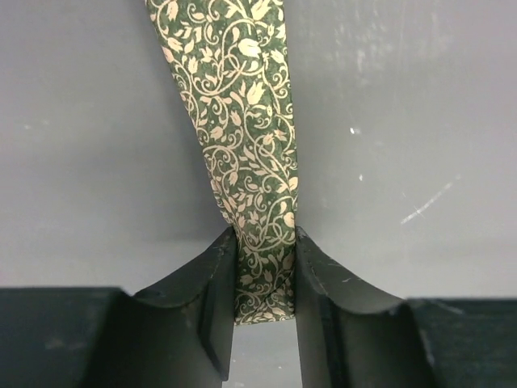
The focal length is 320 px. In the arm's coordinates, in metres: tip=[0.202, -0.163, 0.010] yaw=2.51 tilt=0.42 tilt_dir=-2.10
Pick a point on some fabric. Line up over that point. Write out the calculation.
Fabric: pixel (224, 46)
Where the gripper would land: (264, 235)
Error right in the image ≈ -0.011 m
Error up in the image ≈ 0.081 m
Image right, in the arm's axes = (cos(yaw), sin(yaw)) = (cos(2.51), sin(2.51)) = (-0.807, 0.590)
Image up, in the arm's axes = (-sin(yaw), cos(yaw)) = (-0.590, -0.807)
Move = error right * image right + error up * image up = -0.011 * (-0.807, 0.590) + 0.081 * (-0.590, -0.807) = (-0.039, -0.072) m
Goal = tip + move = (0.202, -0.163) + (-0.039, -0.072) = (0.163, -0.235) m
Length of the move = sqrt((-0.039)^2 + (-0.072)^2) = 0.082 m
Lined up before moving (within 0.02 m)? 0.082 >= 0.02, so no
